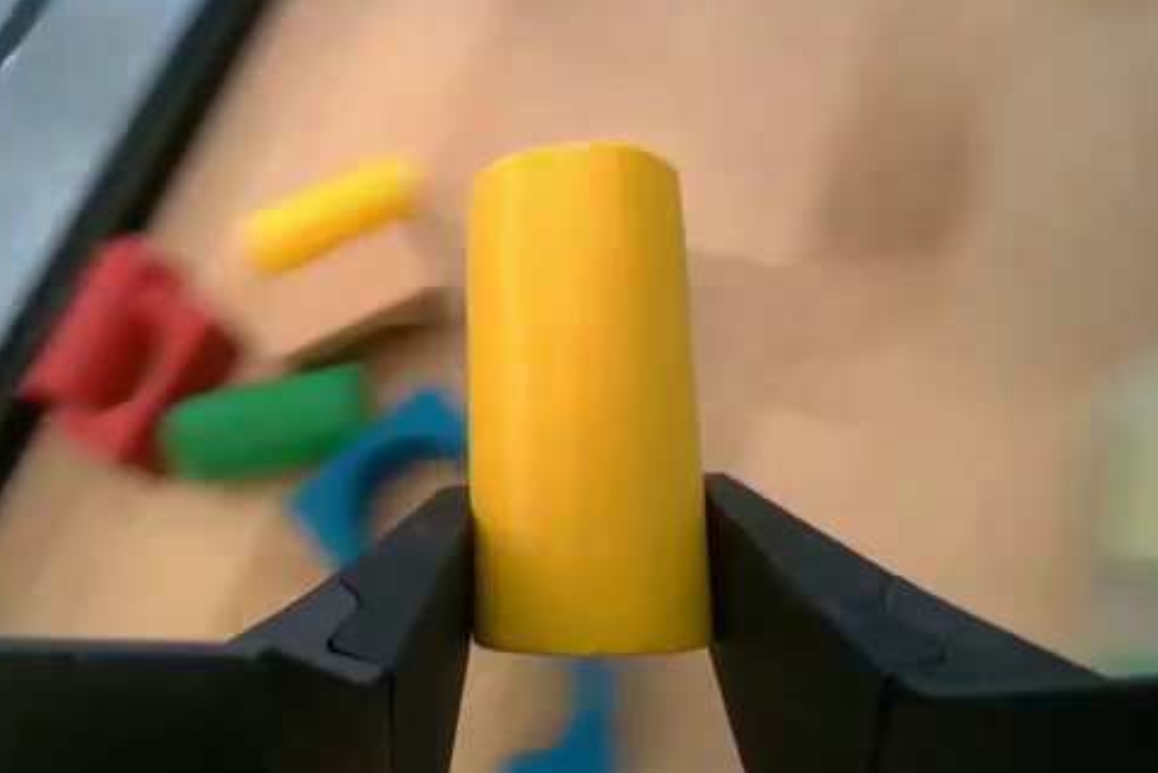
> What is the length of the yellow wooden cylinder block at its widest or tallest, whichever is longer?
Roughly 59 mm.
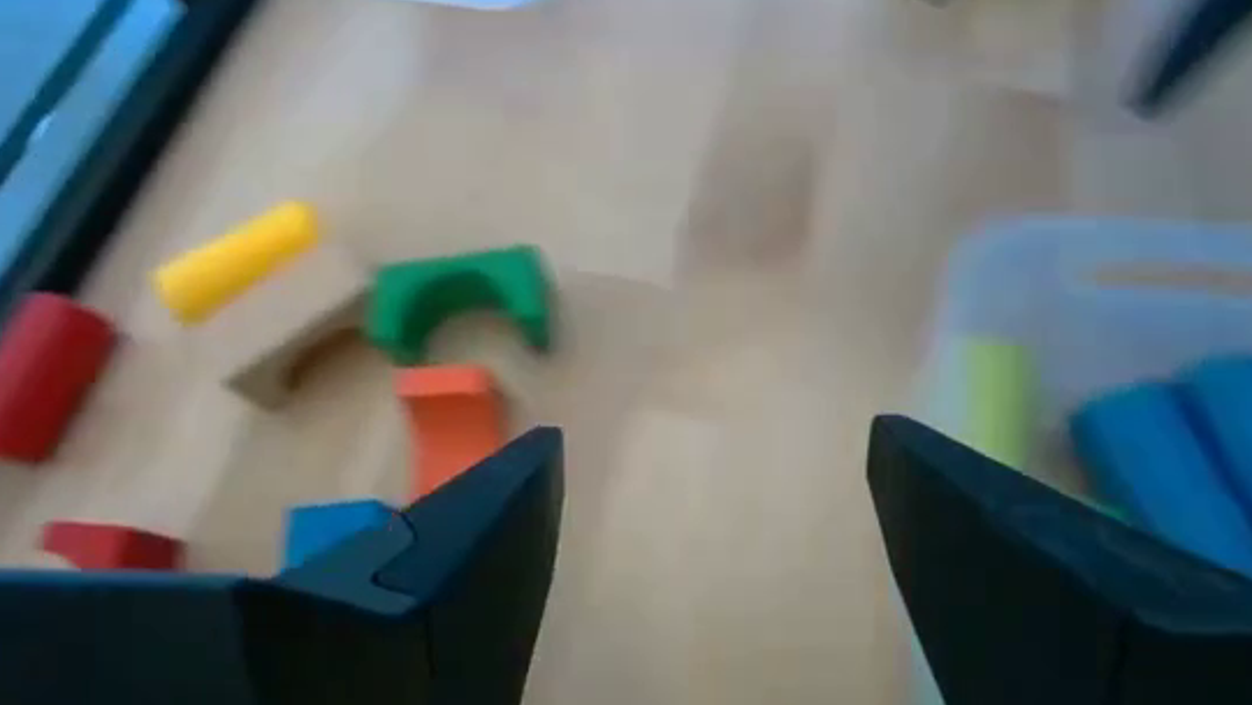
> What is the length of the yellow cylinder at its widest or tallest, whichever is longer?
Roughly 66 mm.
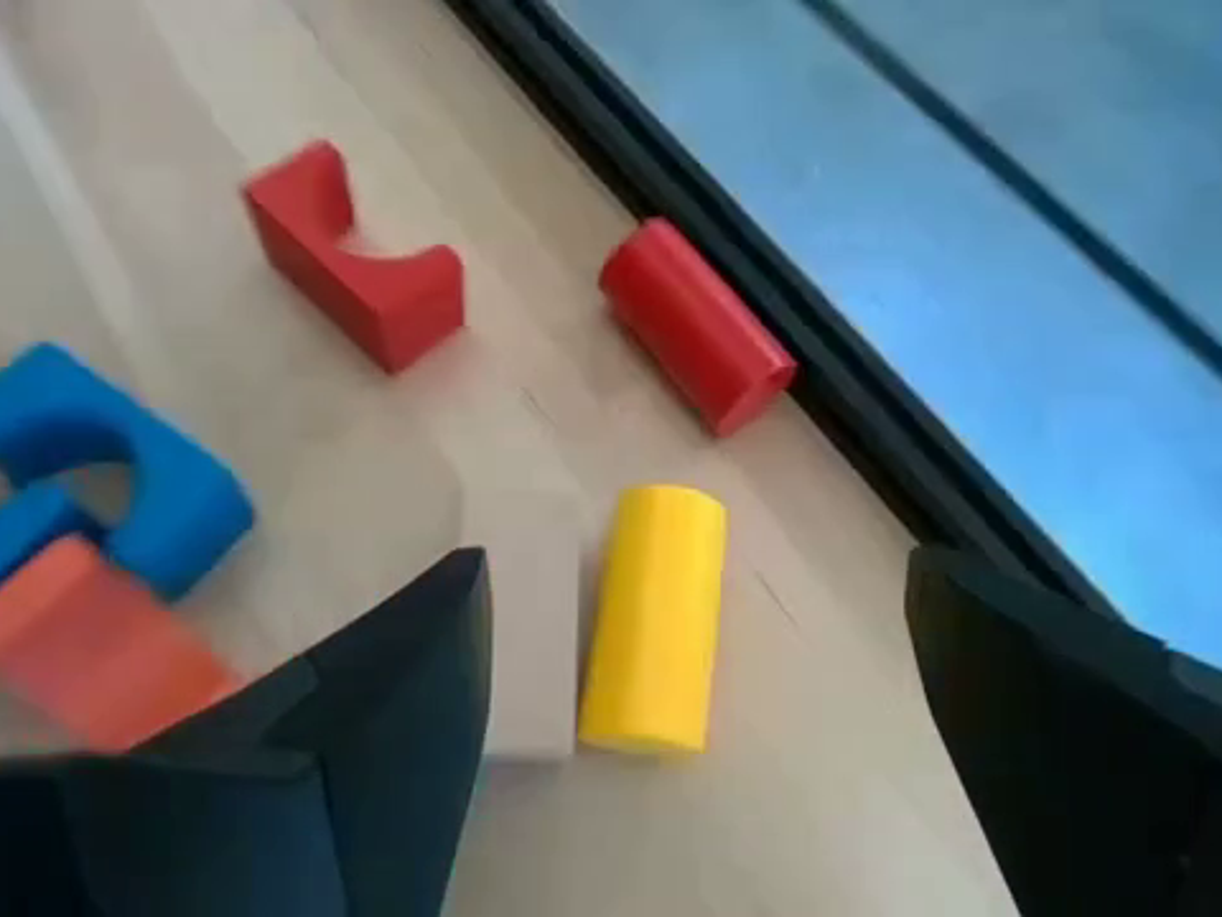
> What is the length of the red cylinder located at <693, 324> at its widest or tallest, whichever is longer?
Roughly 64 mm.
